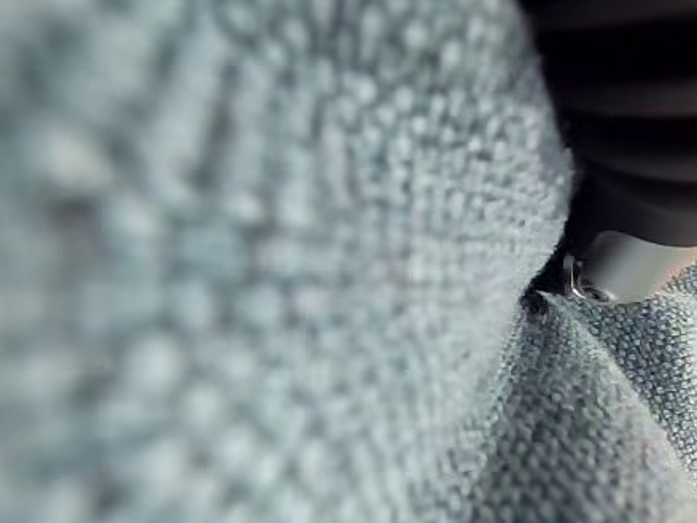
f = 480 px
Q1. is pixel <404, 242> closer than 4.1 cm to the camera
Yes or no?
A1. No

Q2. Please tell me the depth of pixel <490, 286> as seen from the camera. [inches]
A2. 2.7 in

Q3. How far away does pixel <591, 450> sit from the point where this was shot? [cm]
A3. 6.2 cm

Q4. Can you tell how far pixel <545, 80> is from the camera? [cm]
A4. 6.4 cm

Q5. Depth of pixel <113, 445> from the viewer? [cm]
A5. 4.6 cm

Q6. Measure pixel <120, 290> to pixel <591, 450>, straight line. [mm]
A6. 60 mm

